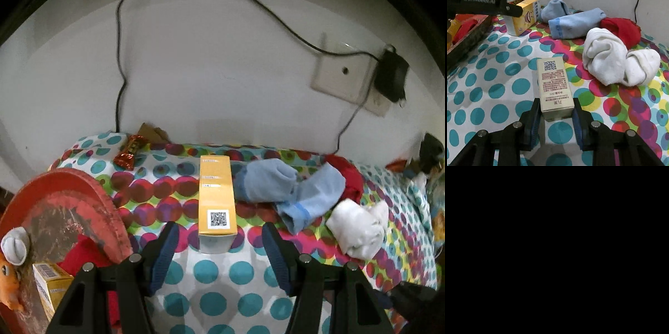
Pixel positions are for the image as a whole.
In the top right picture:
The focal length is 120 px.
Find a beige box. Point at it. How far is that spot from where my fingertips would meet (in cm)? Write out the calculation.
Where the fingertips would meet: pixel (557, 101), depth ≈ 12.9 cm
Beige box: pixel (552, 82), depth ≈ 12.3 cm
Ahead = object depth - fingertip depth = 12.3 - 12.9 = -0.6 cm
Right of the fingertips ≈ -0.4 cm
Down from the fingertips ≈ -2.2 cm
Straight-line distance = √(ahead² + right² + down²) = √((-0.6)² + (-0.4)² + (-2.2)²) = 2.3 cm
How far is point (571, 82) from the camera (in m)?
0.167
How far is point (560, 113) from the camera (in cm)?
11.6
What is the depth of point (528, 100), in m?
0.154
